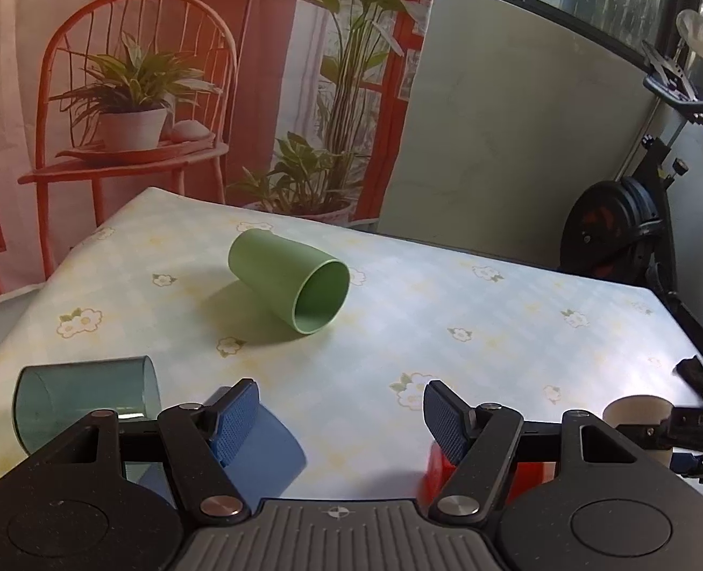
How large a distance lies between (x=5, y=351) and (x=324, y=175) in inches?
33.69

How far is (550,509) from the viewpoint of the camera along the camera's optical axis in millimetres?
55

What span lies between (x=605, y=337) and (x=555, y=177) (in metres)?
1.149

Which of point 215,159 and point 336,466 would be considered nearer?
point 336,466

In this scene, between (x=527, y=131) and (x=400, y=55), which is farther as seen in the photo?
(x=527, y=131)

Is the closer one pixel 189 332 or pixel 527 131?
pixel 189 332

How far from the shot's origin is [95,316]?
30.6 cm

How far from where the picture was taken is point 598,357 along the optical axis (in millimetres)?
405

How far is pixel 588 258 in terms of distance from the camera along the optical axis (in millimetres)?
1217

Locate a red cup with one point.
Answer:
(524, 472)

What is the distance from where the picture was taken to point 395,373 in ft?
1.090

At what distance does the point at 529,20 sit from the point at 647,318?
42.45 inches

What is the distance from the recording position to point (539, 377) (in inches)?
14.25

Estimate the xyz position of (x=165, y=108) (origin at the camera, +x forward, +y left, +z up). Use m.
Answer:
(0.670, 0.358, 0.347)

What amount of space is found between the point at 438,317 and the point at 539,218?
130.0 centimetres

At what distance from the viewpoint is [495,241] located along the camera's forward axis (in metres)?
1.547

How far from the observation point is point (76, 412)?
177 mm

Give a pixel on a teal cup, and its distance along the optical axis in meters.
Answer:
(78, 397), 0.182 meters

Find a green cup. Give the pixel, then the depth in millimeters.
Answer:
(290,282), 314 millimeters

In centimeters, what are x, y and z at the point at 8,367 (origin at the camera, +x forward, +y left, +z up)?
(23.4, 27.9, -6.6)
